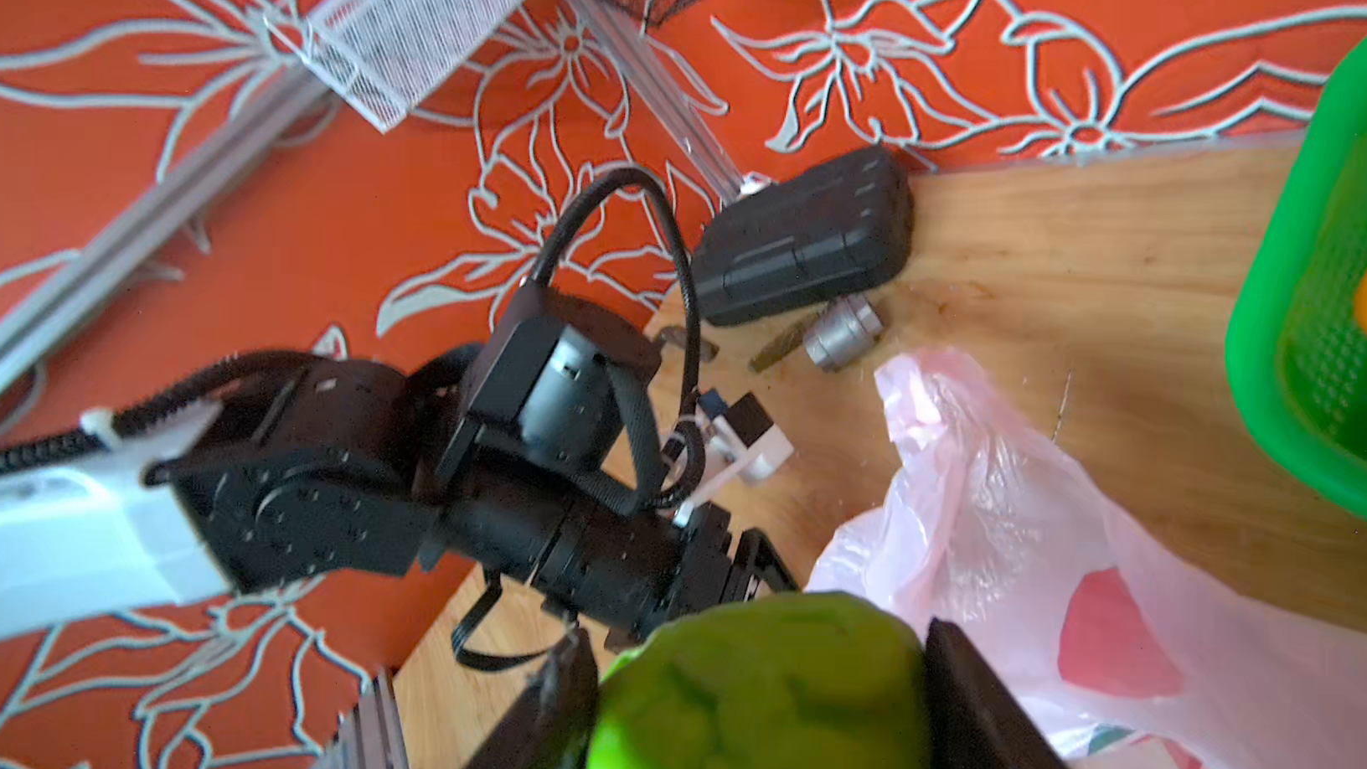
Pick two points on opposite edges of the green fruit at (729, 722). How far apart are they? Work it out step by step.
Real size ≈ 4.4 cm
Edge pixels: (596, 722), (926, 722)
Size in the image = 926 - 596 = 330 px
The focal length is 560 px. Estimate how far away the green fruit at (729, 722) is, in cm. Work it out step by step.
Depth = focal length · real size / size in the image = 560 · 4.4 / 330 = 7.5 cm
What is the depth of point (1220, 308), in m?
0.339
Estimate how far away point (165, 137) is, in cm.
51.4
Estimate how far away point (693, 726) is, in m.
0.071
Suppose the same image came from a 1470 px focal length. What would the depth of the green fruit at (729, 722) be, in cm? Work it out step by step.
Depth = focal length · real size / size in the image = 1470 · 4.4 / 330 = 19.6 cm
